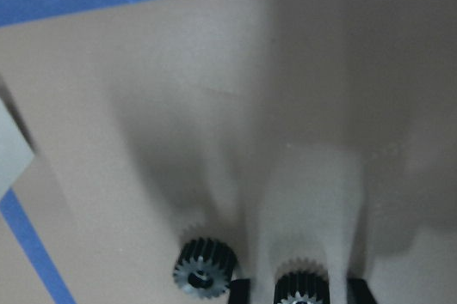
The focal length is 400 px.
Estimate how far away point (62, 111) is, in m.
0.128
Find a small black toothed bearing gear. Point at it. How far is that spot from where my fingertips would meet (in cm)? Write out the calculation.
Where the fingertips would meet: at (298, 303), depth ≈ 16.0 cm
Small black toothed bearing gear: at (206, 262), depth ≈ 14.2 cm
Ahead = object depth - fingertip depth = 14.2 - 16.0 = -1.8 cm
Right of the fingertips ≈ -3.4 cm
Down from the fingertips ≈ -2.1 cm
Total distance = √(ahead² + right² + down²) = √((-1.8)² + (-3.4)² + (-2.1)²) = 4.4 cm
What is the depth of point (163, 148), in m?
0.131
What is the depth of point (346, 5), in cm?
10.5
